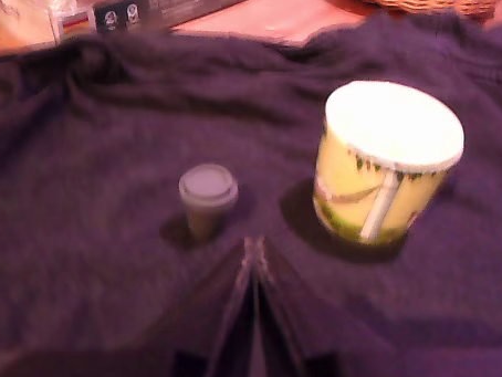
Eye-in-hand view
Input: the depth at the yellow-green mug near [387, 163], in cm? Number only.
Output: 27.9
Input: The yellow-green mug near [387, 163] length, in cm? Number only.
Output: 11.0
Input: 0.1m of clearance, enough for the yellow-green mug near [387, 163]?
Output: Yep
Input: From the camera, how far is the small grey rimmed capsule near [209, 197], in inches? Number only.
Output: 11.8
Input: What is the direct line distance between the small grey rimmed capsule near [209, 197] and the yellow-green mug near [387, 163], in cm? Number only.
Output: 10.5
